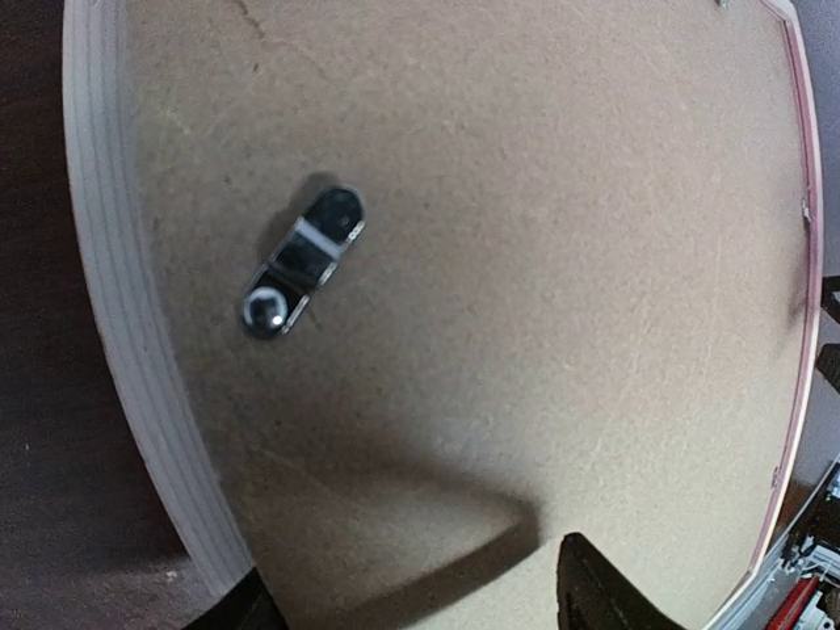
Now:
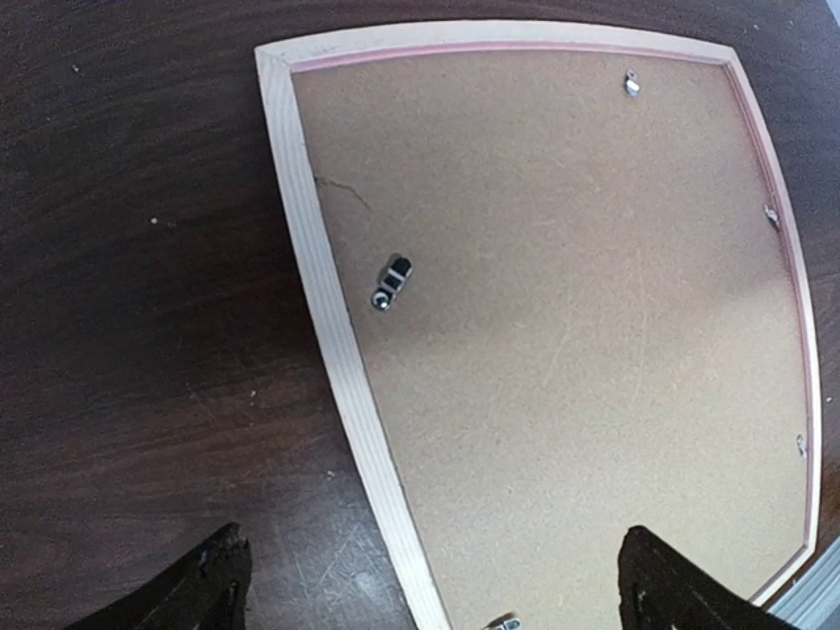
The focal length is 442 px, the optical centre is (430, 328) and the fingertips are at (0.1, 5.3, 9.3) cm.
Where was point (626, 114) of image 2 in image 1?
[715, 30]
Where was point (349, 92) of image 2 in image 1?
out of view
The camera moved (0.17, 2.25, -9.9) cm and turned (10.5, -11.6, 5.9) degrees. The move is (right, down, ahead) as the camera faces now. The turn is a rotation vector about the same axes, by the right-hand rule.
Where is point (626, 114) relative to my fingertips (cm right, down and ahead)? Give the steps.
Same point in image 1: (715, 30)
Lens distortion: too large to triangulate
Depth by eye ≈ 22.1 cm
Right of the camera ≈ 11.5 cm
Down from the camera ≈ -12.5 cm
Offset = (right, down, depth) - fingertips = (11.5, -12.5, 22.1) - (0.1, 5.3, 9.3) = (11.4, -17.8, 12.8) cm
Between the fingers? no
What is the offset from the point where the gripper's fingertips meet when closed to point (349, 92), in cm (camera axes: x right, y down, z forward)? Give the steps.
Same point in image 1: out of view, so can't triangulate
Depth by eye ≈ 18.5 cm
Right of the camera ≈ -3.8 cm
Down from the camera ≈ -11.1 cm
Offset = (right, down, depth) - fingertips = (-3.8, -11.1, 18.5) - (0.1, 5.3, 9.3) = (-3.9, -16.4, 9.2) cm
Between the fingers? no
